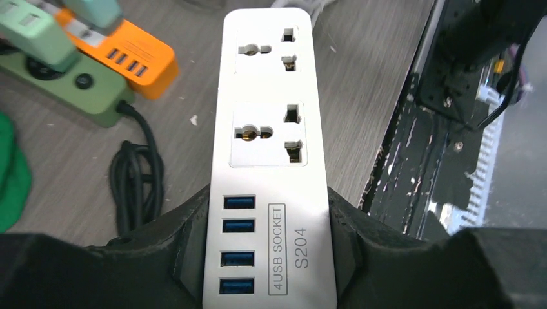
Q1. Identify the one closer to the camera: the point at [220, 191] or the point at [57, 183].
1) the point at [220, 191] 2) the point at [57, 183]
A1. 1

Q2. Is the gap between the camera and the point at [299, 255] smaller than 6 centimeters?
1) No 2) Yes
A2. 1

Q3. In terms of distance to the camera, which is greater: the point at [269, 234] or the point at [111, 120]?
1) the point at [111, 120] 2) the point at [269, 234]
A3. 1

Q4. Let me know the depth of the point at [328, 64].
1) 8.3 centimeters 2) 13.1 centimeters 3) 32.8 centimeters 4) 20.8 centimeters
A4. 3

Q5. I want to know how far the point at [19, 147] is from the camera.
1) 44.8 centimeters 2) 13.8 centimeters 3) 24.9 centimeters
A5. 3

